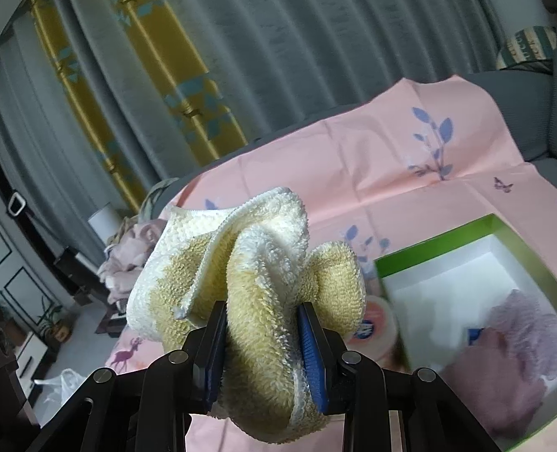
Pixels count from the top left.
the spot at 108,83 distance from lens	831 mm
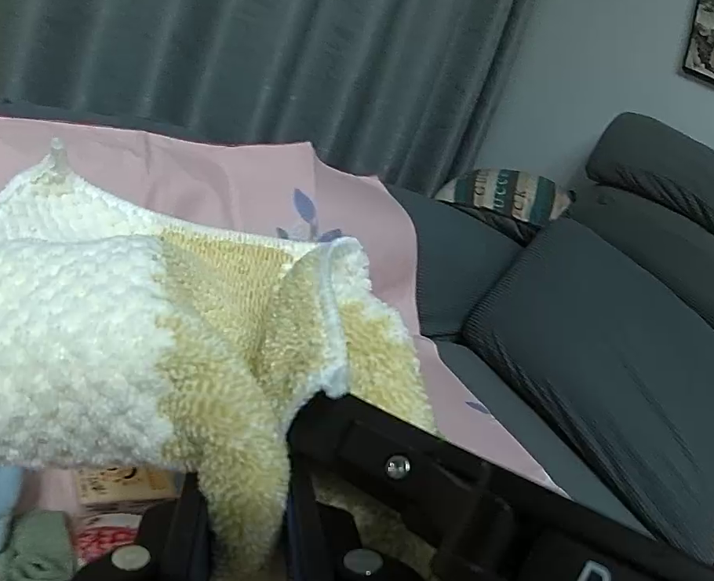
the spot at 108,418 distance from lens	88 mm
